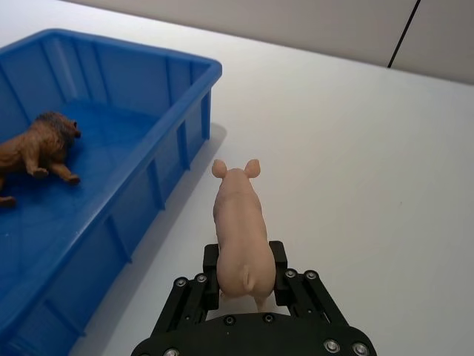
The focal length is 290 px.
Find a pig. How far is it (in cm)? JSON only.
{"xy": [246, 262], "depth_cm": 14.6}
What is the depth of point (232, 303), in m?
0.178
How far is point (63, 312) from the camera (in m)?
0.139
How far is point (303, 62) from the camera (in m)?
0.431
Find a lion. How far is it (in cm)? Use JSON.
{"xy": [37, 152], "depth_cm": 21.9}
